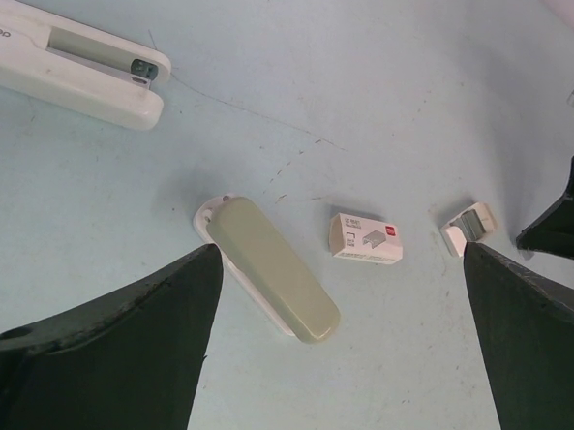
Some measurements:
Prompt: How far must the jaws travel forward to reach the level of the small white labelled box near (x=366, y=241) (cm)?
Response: 9.3

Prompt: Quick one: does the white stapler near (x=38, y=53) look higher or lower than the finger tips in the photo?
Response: higher

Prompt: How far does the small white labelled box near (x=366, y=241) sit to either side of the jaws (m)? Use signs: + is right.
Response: 0.016

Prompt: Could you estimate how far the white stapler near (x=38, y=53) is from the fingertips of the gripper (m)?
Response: 0.197

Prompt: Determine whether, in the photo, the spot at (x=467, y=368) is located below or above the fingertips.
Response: below

